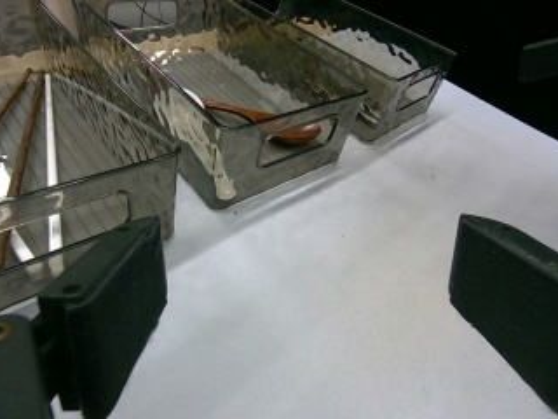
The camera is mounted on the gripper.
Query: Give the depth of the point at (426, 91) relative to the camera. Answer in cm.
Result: ~44.0 cm
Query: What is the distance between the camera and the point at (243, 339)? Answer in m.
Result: ~0.227 m
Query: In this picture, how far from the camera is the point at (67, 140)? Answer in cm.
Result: ~31.3 cm
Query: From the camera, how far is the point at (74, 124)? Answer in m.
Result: ~0.329 m
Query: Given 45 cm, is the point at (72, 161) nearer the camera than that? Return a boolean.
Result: True
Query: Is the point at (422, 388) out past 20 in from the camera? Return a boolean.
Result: False
